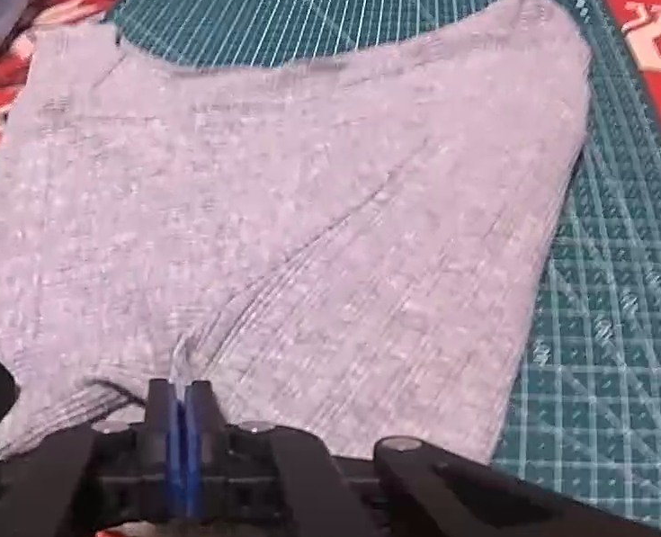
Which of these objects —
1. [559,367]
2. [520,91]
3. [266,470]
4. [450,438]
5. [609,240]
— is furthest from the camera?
[520,91]

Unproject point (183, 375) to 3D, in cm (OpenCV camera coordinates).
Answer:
(-3.7, 2.8, 16.8)

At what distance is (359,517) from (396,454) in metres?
0.019

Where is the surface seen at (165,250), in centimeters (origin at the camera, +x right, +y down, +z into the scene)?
(-5.1, -0.6, 20.3)

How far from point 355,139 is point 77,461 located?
6.77 inches

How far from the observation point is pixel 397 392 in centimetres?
16.6

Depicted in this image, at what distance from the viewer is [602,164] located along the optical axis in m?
0.243

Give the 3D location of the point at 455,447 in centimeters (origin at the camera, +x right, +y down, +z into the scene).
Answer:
(3.2, 4.3, 15.9)

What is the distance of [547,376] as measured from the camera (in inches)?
7.27

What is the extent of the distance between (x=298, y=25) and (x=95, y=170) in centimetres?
15.9

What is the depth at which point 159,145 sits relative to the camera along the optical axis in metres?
0.240

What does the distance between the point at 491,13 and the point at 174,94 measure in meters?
0.147

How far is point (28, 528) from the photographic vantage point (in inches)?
2.47

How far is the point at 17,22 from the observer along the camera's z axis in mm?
382

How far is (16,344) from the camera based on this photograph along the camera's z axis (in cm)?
18.3

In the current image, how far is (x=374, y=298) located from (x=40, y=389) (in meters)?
0.096

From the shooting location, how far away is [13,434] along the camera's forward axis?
0.162m

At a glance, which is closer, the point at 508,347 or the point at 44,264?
the point at 508,347

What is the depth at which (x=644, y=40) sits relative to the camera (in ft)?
1.005

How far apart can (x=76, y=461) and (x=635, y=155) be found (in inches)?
9.26

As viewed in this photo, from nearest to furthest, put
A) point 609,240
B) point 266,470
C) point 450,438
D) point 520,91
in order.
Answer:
point 266,470 → point 450,438 → point 609,240 → point 520,91

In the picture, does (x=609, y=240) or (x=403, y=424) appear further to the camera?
(x=609, y=240)

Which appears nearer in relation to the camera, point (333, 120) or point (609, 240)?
point (609, 240)
